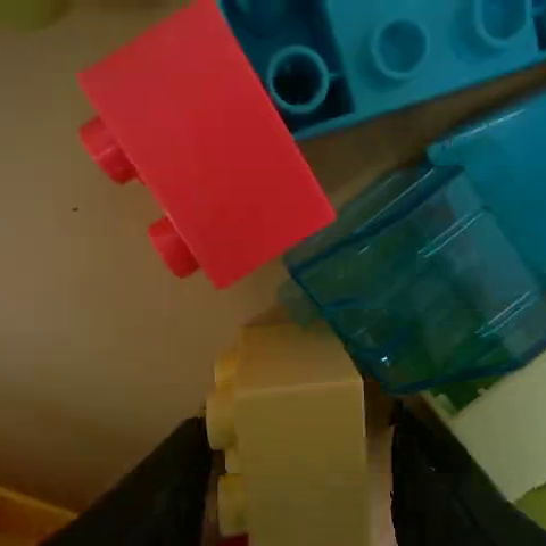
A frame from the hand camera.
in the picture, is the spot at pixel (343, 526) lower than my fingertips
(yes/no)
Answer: Yes.
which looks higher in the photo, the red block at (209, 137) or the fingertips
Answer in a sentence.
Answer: In the photo, the red block at (209, 137) appears higher than the fingertips.
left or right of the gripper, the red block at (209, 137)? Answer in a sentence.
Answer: With the gripper as reference, the red block at (209, 137) sits to the left.
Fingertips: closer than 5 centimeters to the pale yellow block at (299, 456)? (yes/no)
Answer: Yes.
